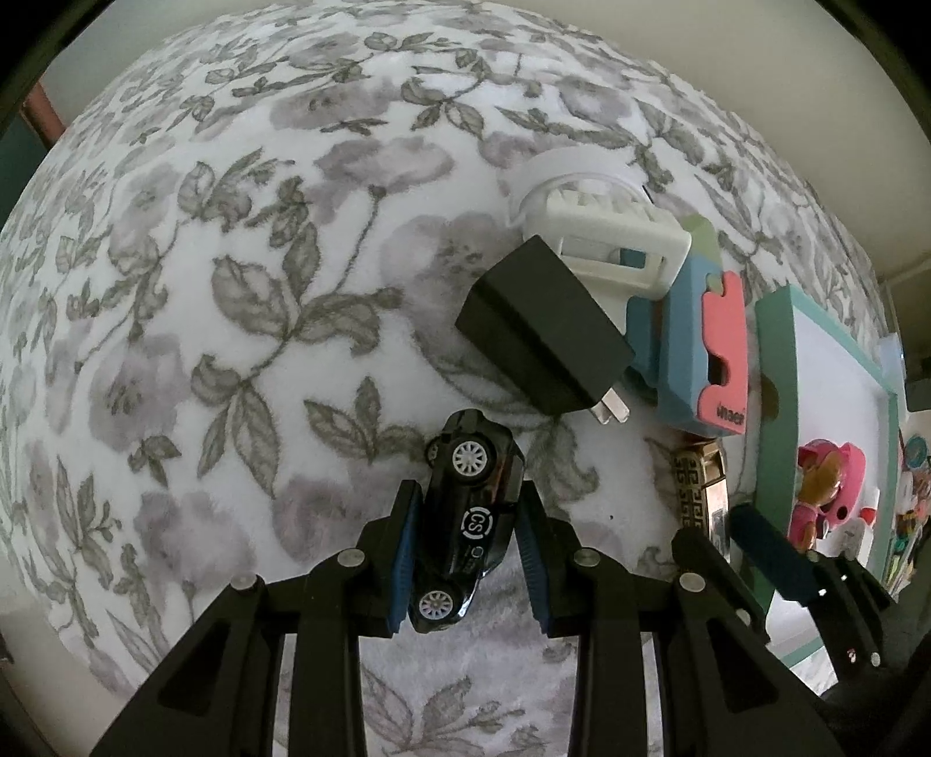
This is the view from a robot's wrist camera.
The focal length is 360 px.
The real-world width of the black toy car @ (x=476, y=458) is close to 2.8 cm.
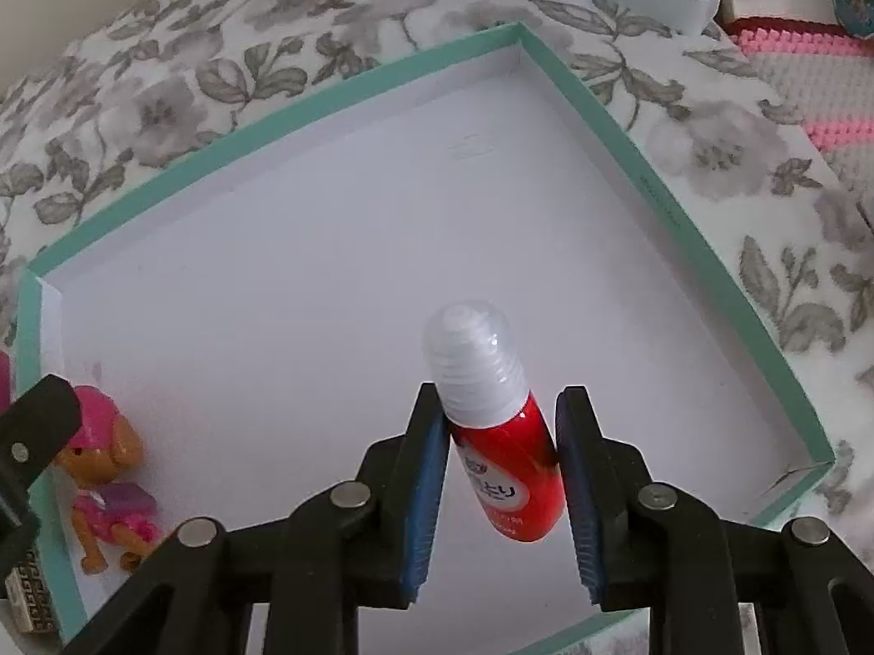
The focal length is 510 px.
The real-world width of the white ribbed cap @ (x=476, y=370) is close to 1.7 cm.
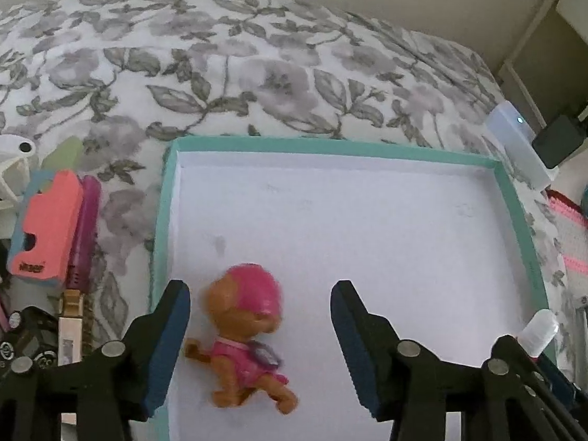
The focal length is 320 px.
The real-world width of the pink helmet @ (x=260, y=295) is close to 2.1 cm.
